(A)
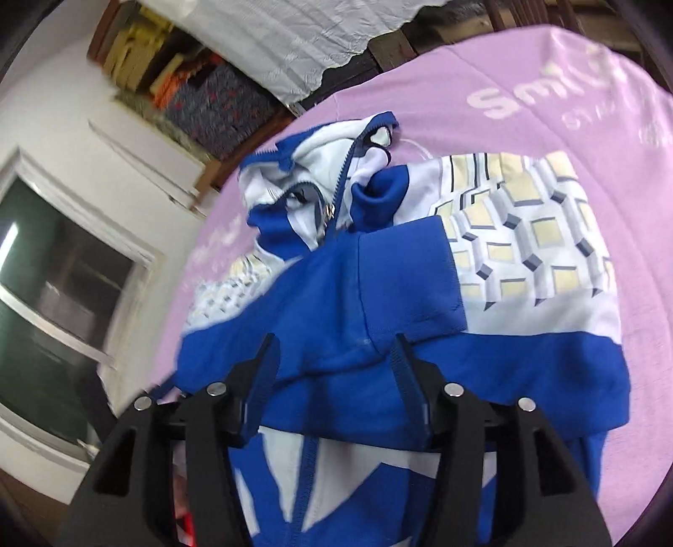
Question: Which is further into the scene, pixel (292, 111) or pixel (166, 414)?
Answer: Looks like pixel (292, 111).

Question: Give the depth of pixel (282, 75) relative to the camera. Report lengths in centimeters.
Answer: About 74.6 cm.

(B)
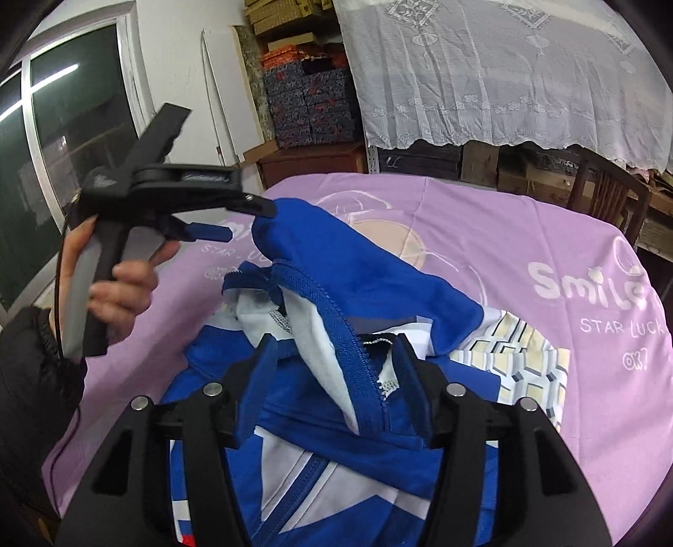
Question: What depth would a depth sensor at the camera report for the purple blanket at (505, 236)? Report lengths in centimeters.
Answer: The depth is 31.9 cm.

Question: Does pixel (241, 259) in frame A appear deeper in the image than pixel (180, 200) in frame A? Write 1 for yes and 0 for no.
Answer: 0

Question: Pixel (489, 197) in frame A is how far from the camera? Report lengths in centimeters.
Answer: It's 13.1 cm away.

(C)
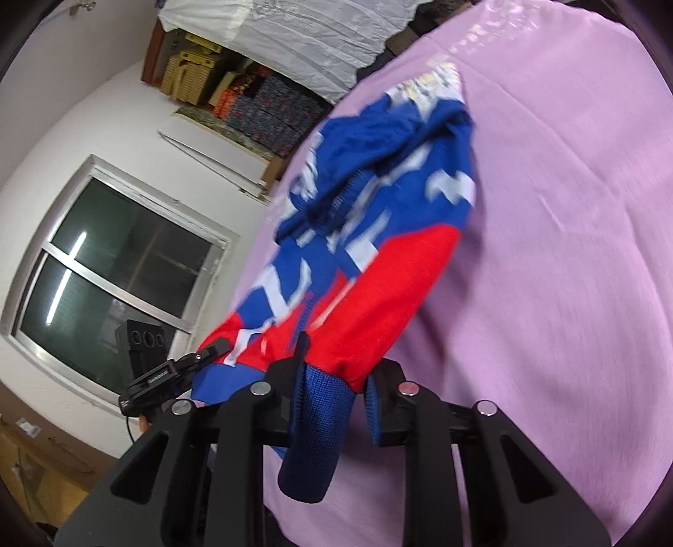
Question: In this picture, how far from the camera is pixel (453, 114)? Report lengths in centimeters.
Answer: About 17.8 cm.

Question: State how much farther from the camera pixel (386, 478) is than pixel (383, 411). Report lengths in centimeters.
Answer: 3.8 cm behind.

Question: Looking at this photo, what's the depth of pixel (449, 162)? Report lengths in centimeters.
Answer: 17.3 cm, roughly.

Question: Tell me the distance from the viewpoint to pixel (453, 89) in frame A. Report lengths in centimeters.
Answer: Somewhere near 22.5 cm.

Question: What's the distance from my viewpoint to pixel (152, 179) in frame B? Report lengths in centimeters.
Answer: Roughly 12.6 cm.

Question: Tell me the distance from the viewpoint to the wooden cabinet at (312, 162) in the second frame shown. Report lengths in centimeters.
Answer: It's 119.6 cm away.

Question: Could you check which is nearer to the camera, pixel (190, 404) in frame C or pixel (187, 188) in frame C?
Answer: Should be pixel (190, 404) in frame C.

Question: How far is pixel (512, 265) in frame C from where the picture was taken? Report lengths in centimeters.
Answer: Roughly 11.2 cm from the viewpoint.

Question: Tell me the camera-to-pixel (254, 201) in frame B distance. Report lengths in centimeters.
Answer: That's 18.9 cm.

